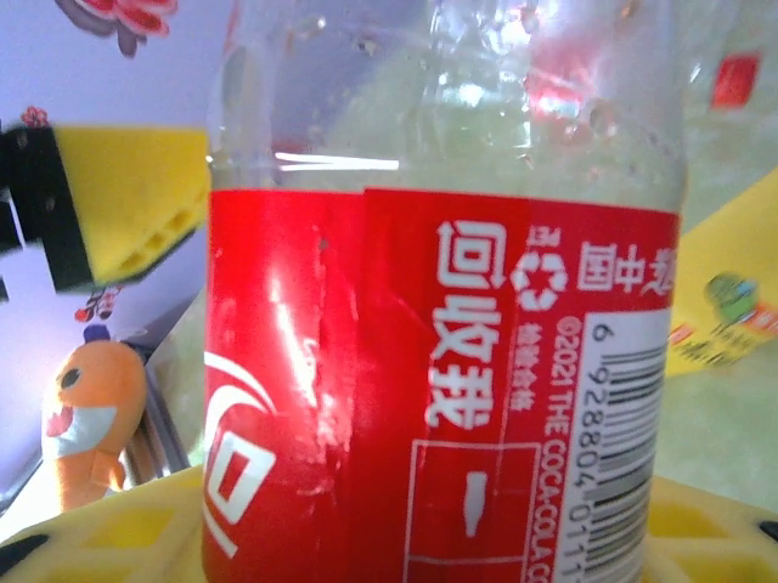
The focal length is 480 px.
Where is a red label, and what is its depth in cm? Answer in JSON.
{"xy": [406, 343], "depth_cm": 5.2}
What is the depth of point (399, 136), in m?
0.055
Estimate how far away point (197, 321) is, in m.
0.546
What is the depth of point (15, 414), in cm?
58.1
